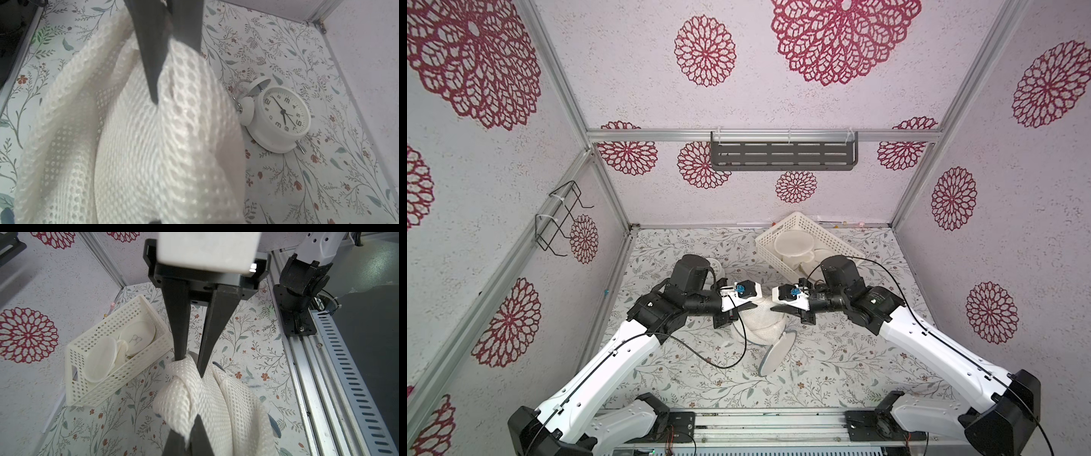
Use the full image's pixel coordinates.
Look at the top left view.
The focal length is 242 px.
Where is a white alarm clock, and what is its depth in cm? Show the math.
Pixel: (283, 114)
Endpoints: (255, 141), (299, 95)
Span in pixels = √((299 − 255)² + (141 − 95)²) = 64 px
True span ≈ 12.3 cm
Distance from the camera = focal length × true span / span in pixels = 242 × 12.3 / 64 = 46.5 cm
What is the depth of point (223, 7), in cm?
63.6
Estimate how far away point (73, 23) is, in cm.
45.6
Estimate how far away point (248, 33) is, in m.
0.611
